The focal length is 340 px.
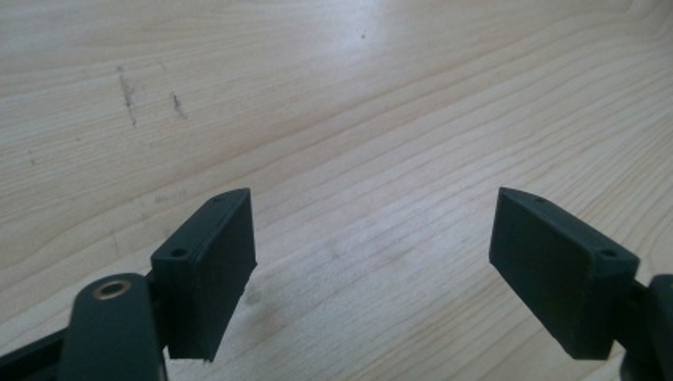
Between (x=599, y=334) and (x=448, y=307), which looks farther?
(x=448, y=307)

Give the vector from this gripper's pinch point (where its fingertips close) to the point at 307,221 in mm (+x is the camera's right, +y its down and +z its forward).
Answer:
(-22, 6, 30)

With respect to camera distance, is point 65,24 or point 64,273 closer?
point 64,273

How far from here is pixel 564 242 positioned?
7.3 cm

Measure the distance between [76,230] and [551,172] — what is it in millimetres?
207

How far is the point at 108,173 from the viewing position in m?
0.15

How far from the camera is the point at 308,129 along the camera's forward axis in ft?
0.54

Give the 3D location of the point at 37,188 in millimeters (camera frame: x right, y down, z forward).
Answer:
(-124, -1, 141)

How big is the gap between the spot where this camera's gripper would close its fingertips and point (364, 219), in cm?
3.3

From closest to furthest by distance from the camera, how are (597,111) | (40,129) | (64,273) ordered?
(64,273), (40,129), (597,111)

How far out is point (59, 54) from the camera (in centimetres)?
17.7

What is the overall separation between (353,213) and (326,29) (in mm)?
117

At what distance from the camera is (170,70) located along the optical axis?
176 millimetres

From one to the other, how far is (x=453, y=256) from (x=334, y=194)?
0.06m

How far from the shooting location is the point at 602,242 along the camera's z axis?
7.0 cm

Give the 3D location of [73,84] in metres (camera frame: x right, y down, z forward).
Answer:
(-0.129, -0.052, 0.168)

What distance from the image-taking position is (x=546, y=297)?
0.08 m

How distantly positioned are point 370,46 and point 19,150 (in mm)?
177

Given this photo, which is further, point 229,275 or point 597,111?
point 597,111

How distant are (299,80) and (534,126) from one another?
12.3cm

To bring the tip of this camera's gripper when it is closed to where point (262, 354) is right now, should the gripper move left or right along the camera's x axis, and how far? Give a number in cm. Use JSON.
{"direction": "left", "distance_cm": 3.6}

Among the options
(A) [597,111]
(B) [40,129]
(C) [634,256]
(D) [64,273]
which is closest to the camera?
(C) [634,256]

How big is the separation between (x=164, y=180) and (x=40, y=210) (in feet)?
0.16

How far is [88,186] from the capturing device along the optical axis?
14.3 centimetres

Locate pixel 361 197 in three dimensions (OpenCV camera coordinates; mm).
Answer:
(11, 3, 149)

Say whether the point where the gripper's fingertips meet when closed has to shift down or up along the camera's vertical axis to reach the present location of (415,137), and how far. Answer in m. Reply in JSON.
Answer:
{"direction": "up", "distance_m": 0.032}

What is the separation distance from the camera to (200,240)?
0.232 feet
